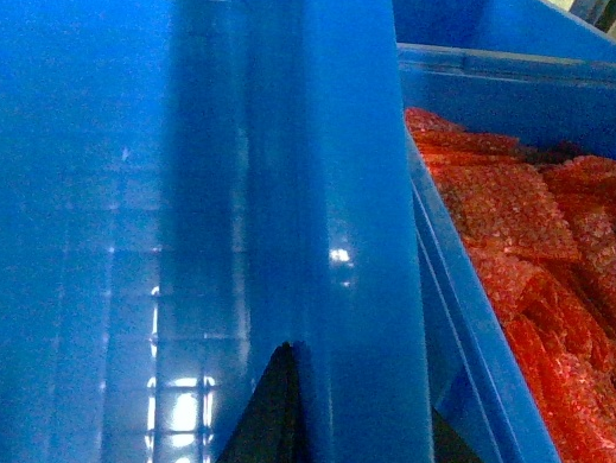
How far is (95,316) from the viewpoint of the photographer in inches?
8.29

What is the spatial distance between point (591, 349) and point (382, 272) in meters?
0.331

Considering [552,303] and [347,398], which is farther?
[552,303]

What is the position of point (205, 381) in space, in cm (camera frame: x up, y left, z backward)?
(-6.6, 4.5, -20.5)

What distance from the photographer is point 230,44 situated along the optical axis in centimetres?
27.6

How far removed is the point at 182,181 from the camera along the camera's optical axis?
0.239 meters

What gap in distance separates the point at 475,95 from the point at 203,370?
0.441m

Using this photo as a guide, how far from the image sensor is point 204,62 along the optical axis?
26.5cm

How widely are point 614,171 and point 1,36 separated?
520 mm

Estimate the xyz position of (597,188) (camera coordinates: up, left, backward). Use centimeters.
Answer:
(4.2, -28.1, -47.6)

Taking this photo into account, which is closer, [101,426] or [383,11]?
[383,11]

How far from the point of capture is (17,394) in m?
0.194

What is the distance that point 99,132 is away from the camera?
0.241 metres

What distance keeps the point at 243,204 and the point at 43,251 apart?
3.83 inches

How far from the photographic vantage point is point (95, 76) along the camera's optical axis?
252 millimetres

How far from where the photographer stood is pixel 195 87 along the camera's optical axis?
0.258 metres

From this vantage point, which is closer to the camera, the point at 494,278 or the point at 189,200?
the point at 189,200

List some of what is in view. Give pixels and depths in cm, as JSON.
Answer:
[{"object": "blue crate", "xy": [520, 68], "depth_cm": 52.8}]
